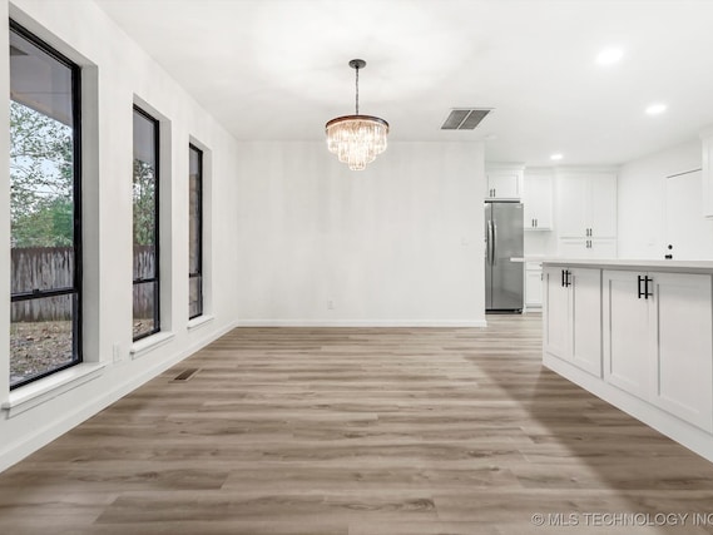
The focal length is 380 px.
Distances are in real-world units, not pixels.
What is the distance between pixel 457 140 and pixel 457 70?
2201 mm

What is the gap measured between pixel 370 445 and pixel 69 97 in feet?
9.28

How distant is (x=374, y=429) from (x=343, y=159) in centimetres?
235

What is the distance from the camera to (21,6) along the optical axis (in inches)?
76.6

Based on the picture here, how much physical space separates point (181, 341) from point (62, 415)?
5.30 ft

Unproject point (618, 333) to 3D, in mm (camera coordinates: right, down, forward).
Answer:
(1690, 428, 2467)

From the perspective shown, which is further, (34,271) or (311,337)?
(311,337)

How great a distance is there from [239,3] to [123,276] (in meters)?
2.05

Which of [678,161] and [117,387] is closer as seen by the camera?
[117,387]

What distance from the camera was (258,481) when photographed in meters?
1.68

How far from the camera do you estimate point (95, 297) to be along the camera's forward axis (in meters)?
2.50

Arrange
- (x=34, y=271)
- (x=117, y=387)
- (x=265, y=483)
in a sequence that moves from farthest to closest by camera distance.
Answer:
(x=117, y=387) > (x=34, y=271) > (x=265, y=483)

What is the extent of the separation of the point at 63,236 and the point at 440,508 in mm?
2582

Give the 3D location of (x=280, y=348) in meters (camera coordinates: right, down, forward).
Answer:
(-0.84, 0.90, 4.23)

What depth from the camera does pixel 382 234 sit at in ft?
18.6

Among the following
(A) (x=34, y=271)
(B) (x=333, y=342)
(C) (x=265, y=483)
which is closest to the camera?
(C) (x=265, y=483)

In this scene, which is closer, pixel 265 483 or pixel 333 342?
pixel 265 483

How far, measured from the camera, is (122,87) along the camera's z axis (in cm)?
281

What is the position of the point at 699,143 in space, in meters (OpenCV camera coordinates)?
(4.89, -1.77, 5.43)

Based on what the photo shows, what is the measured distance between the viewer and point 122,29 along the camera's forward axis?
281 cm

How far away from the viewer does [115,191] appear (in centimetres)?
272

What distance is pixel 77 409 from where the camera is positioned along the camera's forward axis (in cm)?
230

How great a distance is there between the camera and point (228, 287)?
5239 mm
